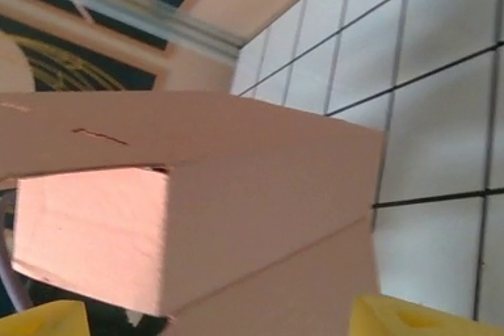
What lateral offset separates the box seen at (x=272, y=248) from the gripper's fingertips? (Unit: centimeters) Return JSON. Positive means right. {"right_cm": 2.0}
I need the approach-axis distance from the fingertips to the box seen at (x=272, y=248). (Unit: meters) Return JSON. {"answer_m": 0.068}
